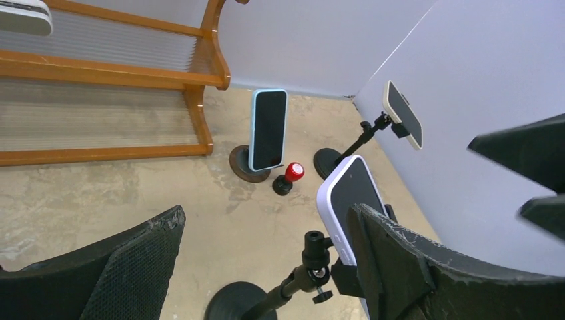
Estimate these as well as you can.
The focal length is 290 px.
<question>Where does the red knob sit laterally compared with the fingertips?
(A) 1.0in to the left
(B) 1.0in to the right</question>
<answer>B</answer>
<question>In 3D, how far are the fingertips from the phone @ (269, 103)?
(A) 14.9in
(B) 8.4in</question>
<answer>A</answer>
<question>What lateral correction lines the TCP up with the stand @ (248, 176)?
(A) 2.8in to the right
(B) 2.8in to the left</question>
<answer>B</answer>
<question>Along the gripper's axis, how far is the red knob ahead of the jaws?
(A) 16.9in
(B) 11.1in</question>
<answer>B</answer>
